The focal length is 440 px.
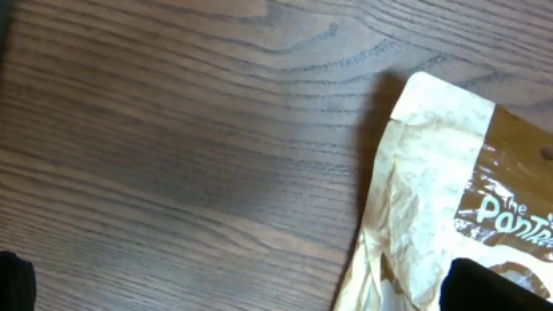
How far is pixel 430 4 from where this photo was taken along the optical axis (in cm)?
24.2

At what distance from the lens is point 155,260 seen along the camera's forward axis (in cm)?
26.1

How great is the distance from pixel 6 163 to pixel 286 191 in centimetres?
16.6

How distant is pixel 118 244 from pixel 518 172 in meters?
0.22

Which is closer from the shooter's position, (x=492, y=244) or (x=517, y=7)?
(x=492, y=244)

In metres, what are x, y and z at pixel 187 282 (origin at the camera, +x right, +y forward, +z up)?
(-0.055, 0.265, -0.077)

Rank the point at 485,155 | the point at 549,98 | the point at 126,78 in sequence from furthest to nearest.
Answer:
1. the point at 549,98
2. the point at 126,78
3. the point at 485,155

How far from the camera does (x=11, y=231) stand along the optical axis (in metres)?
0.25

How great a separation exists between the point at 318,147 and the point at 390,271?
0.248ft

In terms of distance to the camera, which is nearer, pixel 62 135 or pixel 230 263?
pixel 62 135

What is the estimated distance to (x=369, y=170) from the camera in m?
0.26

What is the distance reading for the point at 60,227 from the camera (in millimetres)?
251

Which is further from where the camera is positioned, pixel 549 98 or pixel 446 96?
pixel 549 98

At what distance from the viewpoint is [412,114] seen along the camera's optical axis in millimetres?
219

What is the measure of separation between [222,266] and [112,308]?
0.07 metres

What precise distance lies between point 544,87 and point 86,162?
0.27 metres

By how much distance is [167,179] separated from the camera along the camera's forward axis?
250 mm

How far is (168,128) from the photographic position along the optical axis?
24.4 cm

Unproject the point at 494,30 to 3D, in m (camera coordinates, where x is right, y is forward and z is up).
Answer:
(0.120, 0.247, 0.070)

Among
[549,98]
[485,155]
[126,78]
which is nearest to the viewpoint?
[485,155]

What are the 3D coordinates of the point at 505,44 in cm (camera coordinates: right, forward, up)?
(12.6, 25.0, 6.2)

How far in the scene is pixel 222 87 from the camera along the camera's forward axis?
242 millimetres

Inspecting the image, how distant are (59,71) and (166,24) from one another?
6.7 cm
